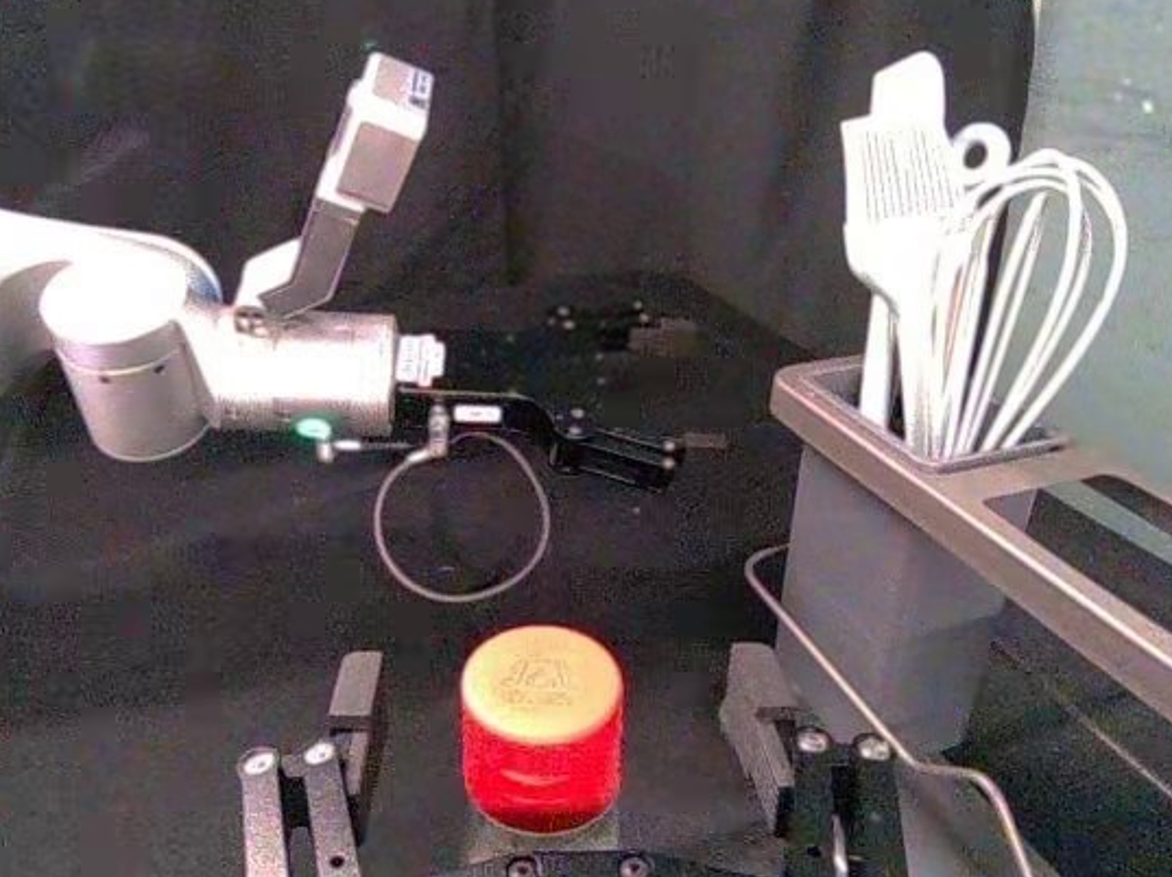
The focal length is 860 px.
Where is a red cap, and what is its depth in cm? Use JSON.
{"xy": [544, 723], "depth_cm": 14.4}
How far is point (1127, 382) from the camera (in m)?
0.757
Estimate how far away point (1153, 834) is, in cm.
30.9
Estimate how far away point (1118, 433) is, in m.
0.771
